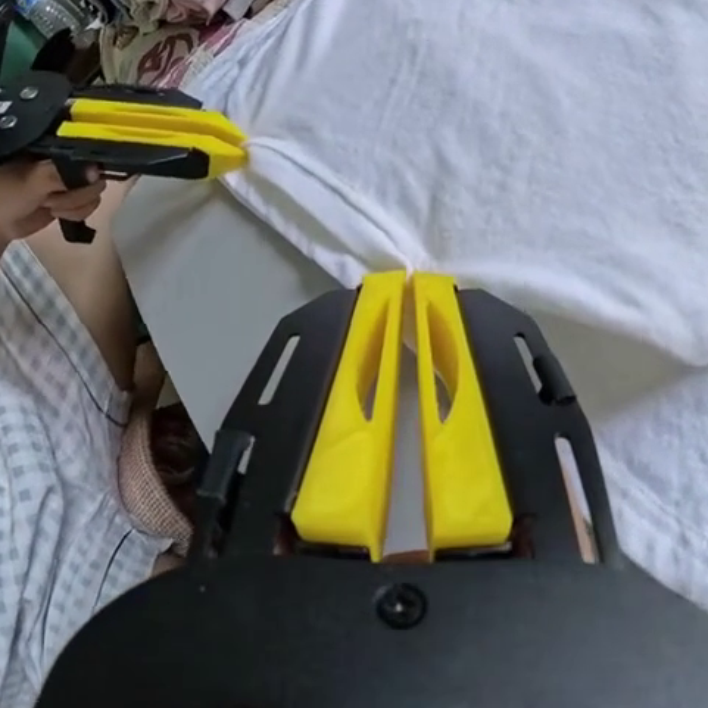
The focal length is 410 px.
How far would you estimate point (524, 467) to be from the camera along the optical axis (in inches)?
2.68

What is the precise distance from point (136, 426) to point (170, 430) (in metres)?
0.068

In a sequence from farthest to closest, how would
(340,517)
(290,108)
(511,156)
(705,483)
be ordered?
(290,108) > (511,156) > (705,483) > (340,517)

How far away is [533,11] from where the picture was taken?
18.4 cm

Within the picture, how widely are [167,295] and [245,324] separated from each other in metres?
0.090

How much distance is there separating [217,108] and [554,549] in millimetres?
380

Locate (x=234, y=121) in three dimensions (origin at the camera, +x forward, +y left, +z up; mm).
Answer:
(287, 99, 177)

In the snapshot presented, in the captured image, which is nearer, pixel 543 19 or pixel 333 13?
pixel 543 19

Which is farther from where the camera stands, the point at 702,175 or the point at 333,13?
the point at 333,13

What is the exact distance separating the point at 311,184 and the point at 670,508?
0.243 m

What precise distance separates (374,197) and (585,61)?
142mm

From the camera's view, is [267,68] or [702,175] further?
[267,68]

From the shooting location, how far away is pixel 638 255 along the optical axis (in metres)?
0.140

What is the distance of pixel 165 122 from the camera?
0.740 feet

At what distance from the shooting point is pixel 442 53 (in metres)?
0.208

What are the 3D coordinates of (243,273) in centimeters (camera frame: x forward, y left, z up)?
(25.9, 7.1, 5.0)

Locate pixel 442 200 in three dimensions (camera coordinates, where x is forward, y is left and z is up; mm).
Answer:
(190, -42, 74)

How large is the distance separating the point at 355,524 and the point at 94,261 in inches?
19.44

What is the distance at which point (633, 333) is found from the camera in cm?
13.8

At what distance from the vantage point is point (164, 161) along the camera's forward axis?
22.0cm

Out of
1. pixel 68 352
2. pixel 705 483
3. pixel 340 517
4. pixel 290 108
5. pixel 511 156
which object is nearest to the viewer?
pixel 340 517

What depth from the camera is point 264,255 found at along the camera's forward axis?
0.831ft

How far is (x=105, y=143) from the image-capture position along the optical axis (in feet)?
0.678
